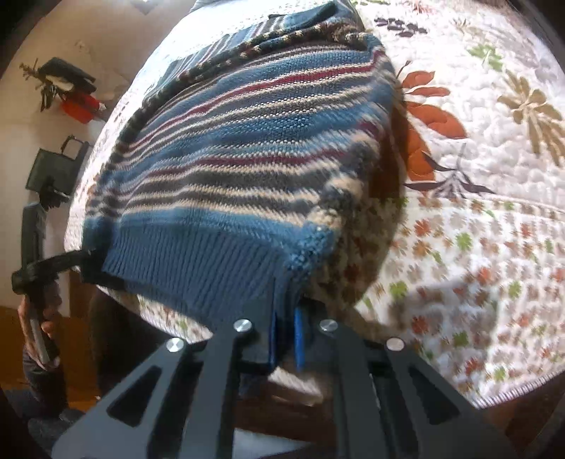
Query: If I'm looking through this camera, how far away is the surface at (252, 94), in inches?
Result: ~8.0 inches
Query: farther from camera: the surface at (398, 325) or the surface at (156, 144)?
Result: The surface at (156, 144)
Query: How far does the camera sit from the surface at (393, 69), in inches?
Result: ~6.1 inches
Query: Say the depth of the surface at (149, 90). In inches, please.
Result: ~18.0 inches
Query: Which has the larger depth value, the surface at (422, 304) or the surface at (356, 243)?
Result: The surface at (356, 243)
